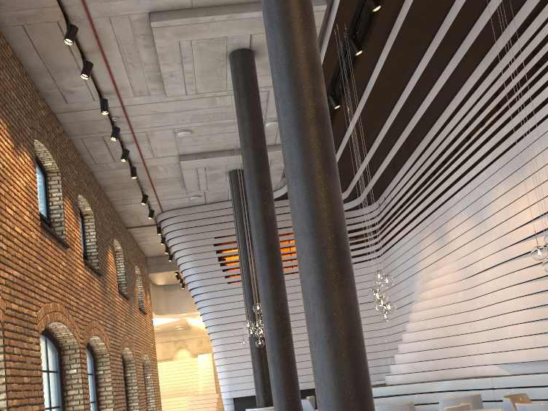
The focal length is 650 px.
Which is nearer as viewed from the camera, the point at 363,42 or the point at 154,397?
the point at 363,42

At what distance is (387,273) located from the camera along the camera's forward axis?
51.6 feet

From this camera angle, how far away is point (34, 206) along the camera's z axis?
351 inches

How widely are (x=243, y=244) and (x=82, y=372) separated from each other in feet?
16.2

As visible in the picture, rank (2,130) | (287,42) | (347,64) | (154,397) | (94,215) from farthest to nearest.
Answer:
(154,397), (94,215), (347,64), (2,130), (287,42)

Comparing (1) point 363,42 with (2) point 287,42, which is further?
(1) point 363,42

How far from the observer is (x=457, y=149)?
11.2 metres

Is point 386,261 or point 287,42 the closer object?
point 287,42

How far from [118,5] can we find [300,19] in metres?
4.35

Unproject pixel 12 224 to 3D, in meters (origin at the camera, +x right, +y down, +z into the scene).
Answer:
(-3.21, 0.23, 7.80)

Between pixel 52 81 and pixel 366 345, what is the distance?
10.1 m

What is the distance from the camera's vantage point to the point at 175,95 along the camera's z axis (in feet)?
35.2

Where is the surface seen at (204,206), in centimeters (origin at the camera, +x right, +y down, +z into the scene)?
(-191, 3, 1758)

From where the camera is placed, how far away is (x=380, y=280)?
831 centimetres

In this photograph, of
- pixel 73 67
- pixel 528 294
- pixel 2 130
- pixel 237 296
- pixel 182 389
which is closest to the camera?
pixel 2 130

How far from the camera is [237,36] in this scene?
9.27 m

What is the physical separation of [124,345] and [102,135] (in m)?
5.80

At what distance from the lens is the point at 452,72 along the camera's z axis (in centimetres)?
996

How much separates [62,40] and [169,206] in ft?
28.5

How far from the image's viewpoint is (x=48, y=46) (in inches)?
355

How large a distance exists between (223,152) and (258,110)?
454 cm

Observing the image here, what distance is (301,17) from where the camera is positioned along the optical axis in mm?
4797

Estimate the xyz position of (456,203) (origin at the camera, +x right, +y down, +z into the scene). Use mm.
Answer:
(3046, -23, 11000)
